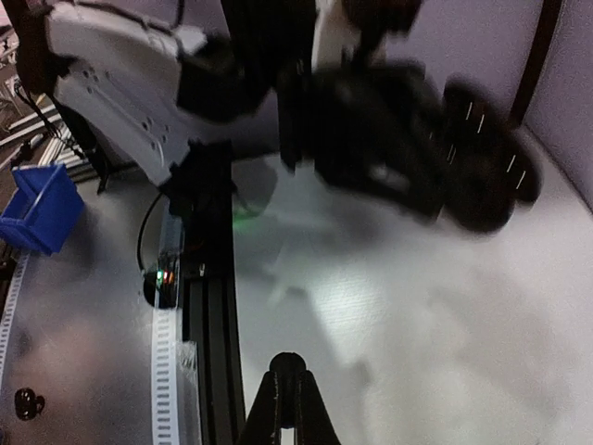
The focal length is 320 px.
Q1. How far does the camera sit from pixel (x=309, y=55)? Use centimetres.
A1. approximately 21.6 cm

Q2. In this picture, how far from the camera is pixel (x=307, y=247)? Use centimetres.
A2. approximately 48.1 cm

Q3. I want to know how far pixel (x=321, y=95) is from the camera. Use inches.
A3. approximately 6.1 in

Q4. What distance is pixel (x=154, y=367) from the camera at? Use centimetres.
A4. approximately 38.0 cm

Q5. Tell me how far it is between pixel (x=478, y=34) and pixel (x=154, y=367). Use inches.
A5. approximately 32.5 in

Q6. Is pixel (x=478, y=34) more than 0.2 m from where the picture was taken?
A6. yep

